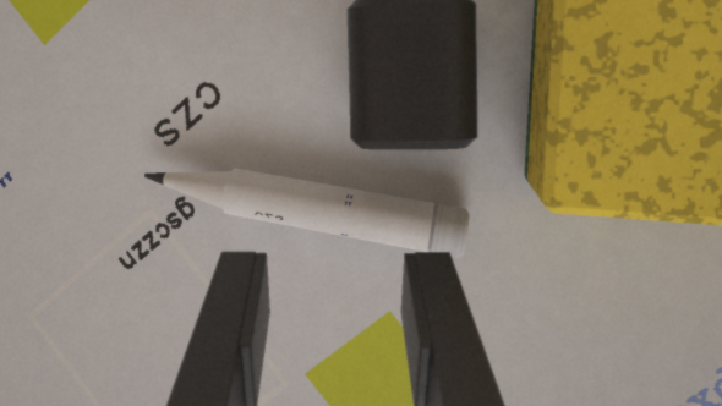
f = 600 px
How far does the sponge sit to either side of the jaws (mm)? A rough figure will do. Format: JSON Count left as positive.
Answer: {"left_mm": -60}
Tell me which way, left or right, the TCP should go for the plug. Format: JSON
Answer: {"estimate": "right"}
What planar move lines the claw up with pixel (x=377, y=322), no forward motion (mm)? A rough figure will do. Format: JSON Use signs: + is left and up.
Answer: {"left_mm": -13, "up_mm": -44}
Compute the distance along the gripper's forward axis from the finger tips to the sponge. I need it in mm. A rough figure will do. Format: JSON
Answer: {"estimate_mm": 20}
